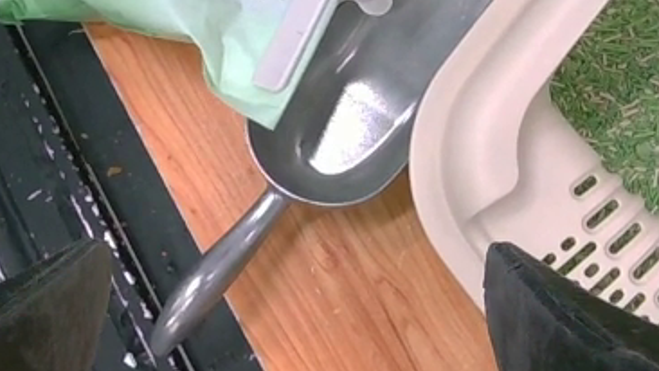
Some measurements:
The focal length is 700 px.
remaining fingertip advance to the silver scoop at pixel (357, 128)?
16.9 cm
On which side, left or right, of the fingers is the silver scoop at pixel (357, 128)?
right
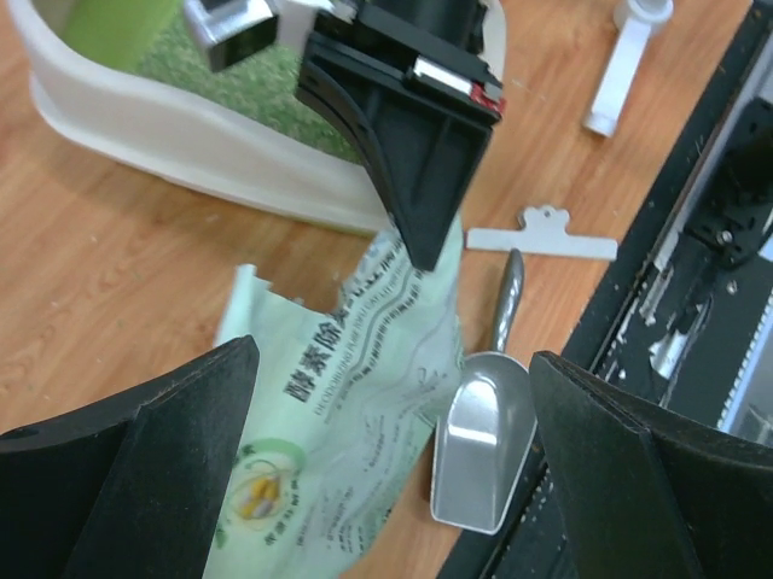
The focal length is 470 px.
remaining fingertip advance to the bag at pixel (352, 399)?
3.0 cm
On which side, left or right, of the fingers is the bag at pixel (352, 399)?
left
